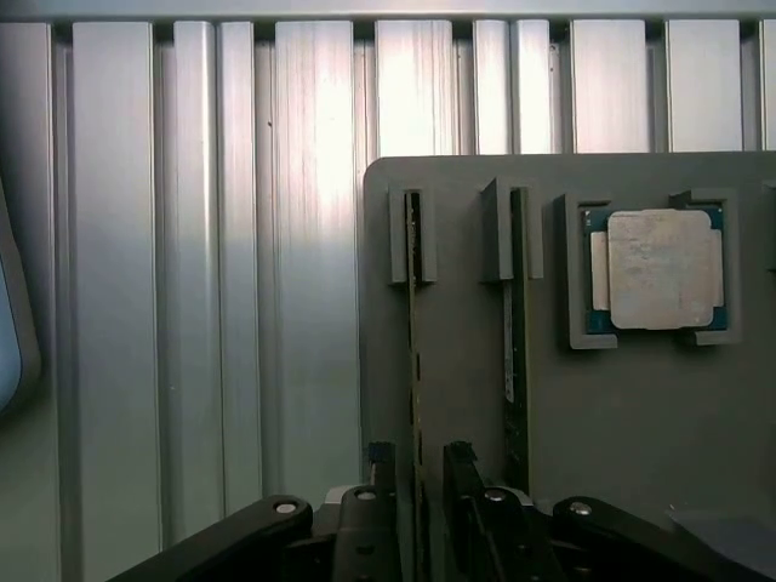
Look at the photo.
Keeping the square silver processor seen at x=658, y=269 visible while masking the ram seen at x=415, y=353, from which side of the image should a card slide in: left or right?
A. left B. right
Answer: A
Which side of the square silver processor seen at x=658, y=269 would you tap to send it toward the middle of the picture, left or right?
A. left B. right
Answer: B
